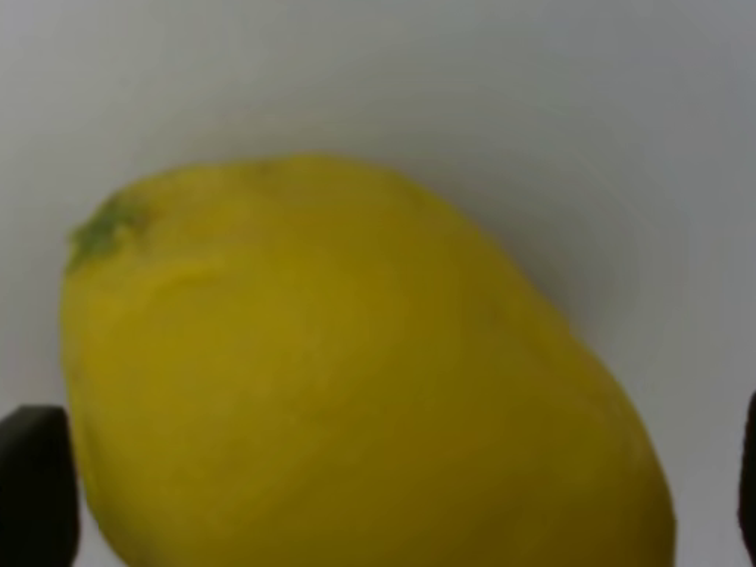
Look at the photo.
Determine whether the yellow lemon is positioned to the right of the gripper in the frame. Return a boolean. false
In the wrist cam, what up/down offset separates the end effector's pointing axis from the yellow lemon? 2.3 centimetres up
